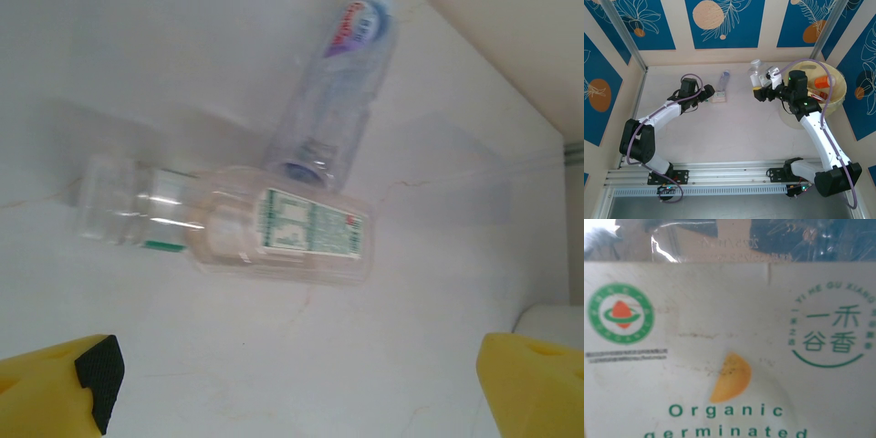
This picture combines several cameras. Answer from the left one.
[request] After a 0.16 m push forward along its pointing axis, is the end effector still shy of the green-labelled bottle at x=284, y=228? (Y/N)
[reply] N
